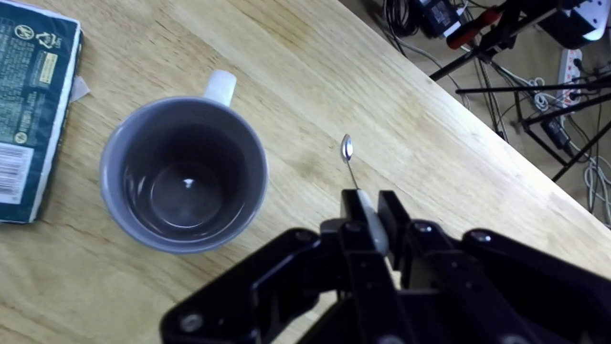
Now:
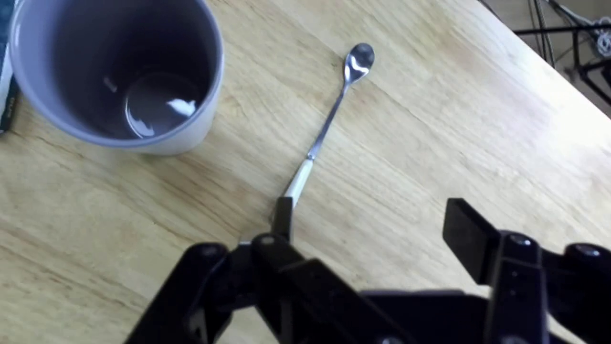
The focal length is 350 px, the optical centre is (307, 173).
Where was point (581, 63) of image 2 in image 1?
[523, 117]
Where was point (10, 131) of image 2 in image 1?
[41, 220]
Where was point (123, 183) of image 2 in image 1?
[145, 264]
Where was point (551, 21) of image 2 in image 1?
[495, 81]
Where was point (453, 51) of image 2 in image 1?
[428, 132]
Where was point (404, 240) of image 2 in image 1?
hidden
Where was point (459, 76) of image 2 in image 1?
[434, 153]
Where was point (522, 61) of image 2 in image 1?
[483, 138]
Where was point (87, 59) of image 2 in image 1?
[137, 166]
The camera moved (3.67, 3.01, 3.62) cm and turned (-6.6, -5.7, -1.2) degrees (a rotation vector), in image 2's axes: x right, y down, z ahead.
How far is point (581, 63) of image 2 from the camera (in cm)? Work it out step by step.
Same point in image 1: (523, 117)
Lens distortion: small
With the camera's turn undone = (523, 117) rotated by (6.6, 5.7, 1.2) degrees = (583, 74)
Shift in y = 74 - 63 = 11 px
Pixels from centre = 74 - 173 = -99 px
Depth = (focal length · move down - pixels from centre · move ahead) / shift = (350 · 3.01 - (-99) · 3.62) / 11 = (1053.5 - (-358.38)) / 11 = 1411.88 / 11 = 128.4 cm
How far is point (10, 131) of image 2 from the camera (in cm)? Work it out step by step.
Same point in image 1: (41, 220)
Lens distortion: small
With the camera's turn undone = (41, 220) rotated by (6.6, 5.7, 1.2) degrees = (93, 173)
Shift in x = 93 - 10 = 83 px
Pixels from centre = 93 - 307 = -214 px
Depth = (focal length · move right - pixels from centre · move ahead) / shift = (350 · 3.67 - (-214) · 3.62) / 83 = (1284.5 - (-774.68)) / 83 = 2059.18 / 83 = 24.8 cm
